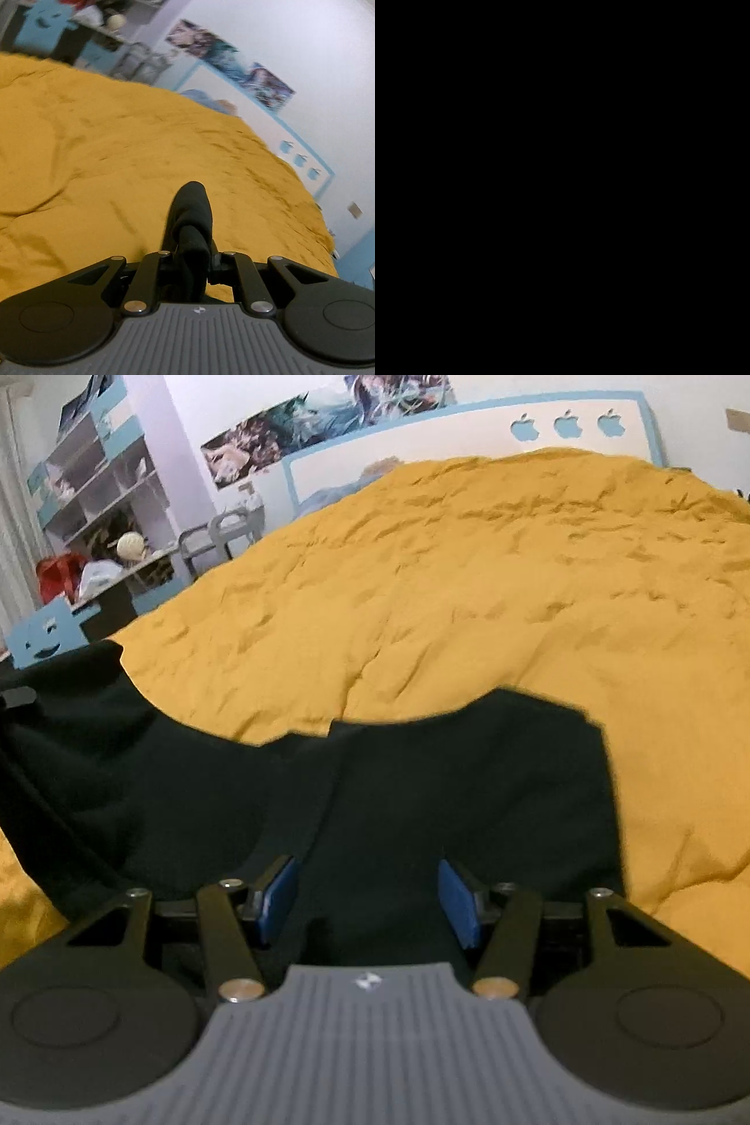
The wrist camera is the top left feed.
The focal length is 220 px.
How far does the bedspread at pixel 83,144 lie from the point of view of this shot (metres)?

0.389 metres

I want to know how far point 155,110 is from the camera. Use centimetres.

85.8 centimetres

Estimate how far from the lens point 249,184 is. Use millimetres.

1007 millimetres

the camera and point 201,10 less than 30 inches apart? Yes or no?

no

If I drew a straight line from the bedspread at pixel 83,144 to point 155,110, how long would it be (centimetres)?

53.0 centimetres

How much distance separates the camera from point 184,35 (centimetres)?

172.4 centimetres

